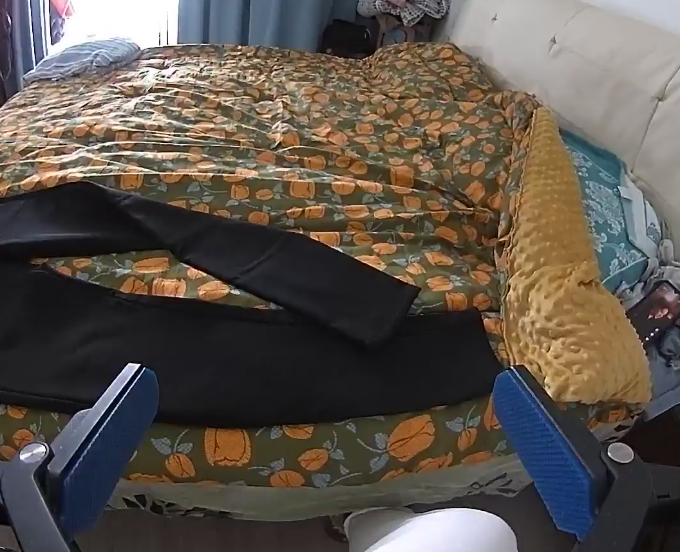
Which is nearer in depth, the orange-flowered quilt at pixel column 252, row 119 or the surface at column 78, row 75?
orange-flowered quilt at pixel column 252, row 119

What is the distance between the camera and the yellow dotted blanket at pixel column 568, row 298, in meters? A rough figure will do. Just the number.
0.42

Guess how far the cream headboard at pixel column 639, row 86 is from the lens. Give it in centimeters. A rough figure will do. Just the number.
64

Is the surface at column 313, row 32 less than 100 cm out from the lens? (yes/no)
No

